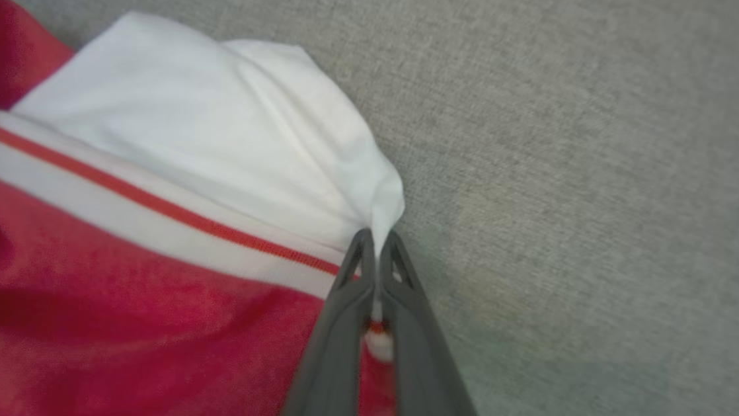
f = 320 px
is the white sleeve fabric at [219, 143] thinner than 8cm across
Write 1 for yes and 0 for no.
1
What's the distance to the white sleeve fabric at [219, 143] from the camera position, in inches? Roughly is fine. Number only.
4
